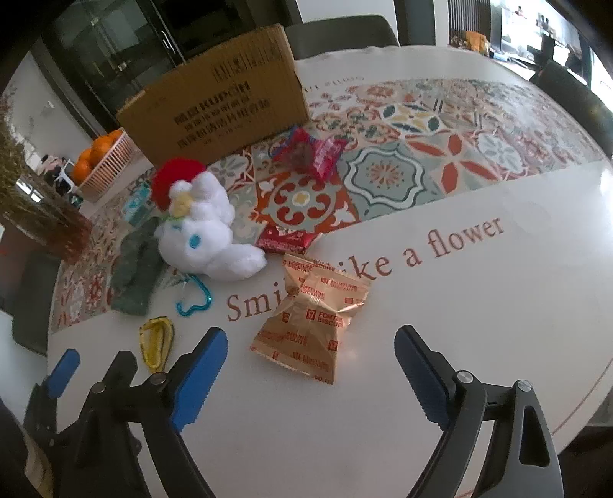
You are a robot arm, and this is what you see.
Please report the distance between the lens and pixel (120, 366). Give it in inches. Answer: Roughly 3.9 in from the viewpoint.
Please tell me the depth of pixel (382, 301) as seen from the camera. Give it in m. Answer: Depth: 0.175 m.
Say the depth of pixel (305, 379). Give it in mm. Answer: About 162 mm.
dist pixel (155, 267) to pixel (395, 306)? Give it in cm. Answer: roughly 25.0 cm
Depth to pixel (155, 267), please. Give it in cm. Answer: Roughly 22.8 cm from the viewpoint.
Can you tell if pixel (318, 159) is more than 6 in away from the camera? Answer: Yes
